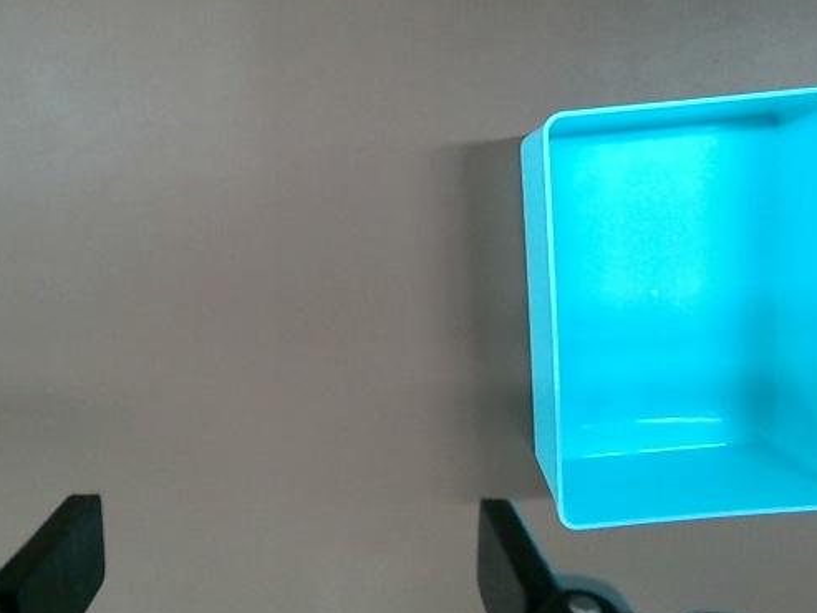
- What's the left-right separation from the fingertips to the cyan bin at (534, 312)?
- From here, 0.178 m right.
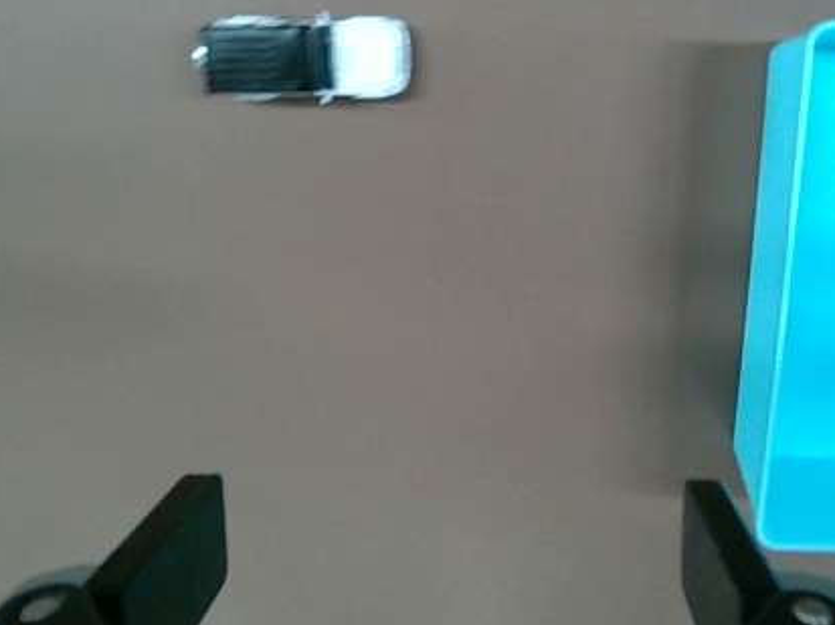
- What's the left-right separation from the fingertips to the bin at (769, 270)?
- From here, 0.171 m right.
